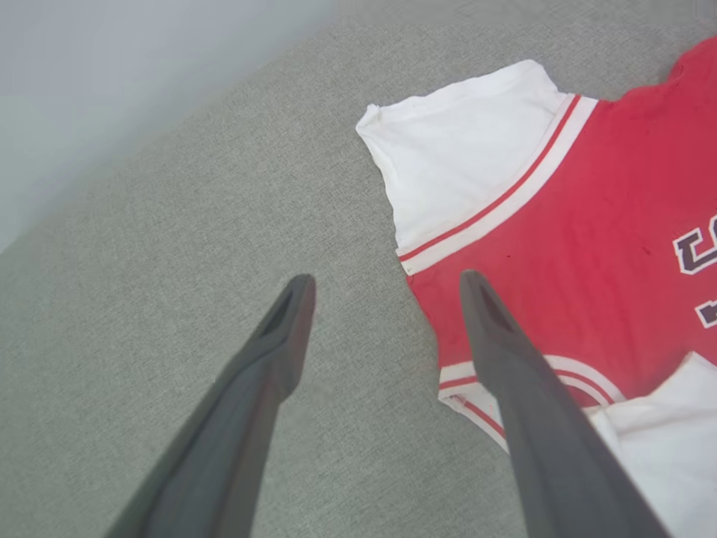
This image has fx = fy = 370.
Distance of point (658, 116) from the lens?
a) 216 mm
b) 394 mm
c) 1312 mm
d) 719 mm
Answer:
a) 216 mm
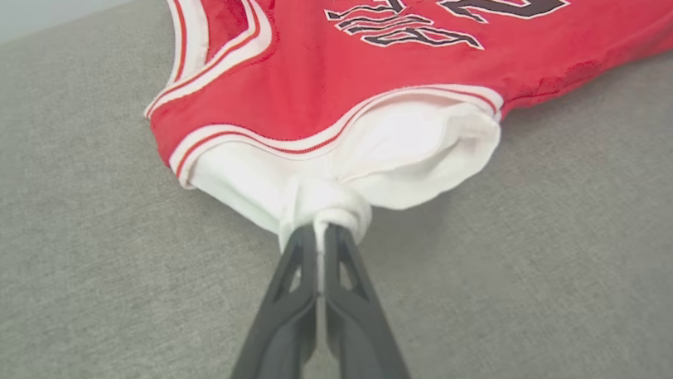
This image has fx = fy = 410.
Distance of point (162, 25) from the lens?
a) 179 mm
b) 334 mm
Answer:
b) 334 mm
